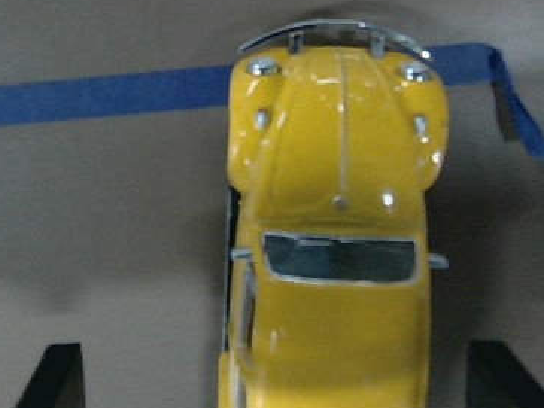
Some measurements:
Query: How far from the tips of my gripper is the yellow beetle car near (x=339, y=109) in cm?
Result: Estimated at 6.1 centimeters.
